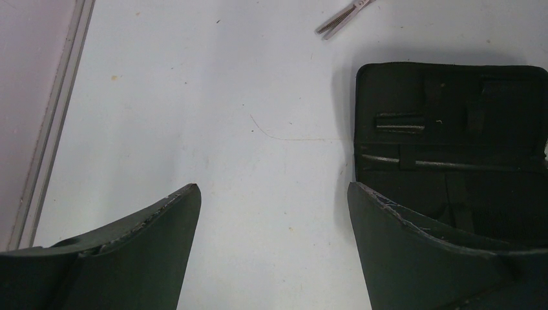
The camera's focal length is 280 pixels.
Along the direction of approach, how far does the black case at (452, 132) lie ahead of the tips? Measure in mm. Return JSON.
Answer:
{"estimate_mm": 140}
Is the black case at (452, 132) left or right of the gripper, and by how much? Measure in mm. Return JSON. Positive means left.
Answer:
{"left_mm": -202}
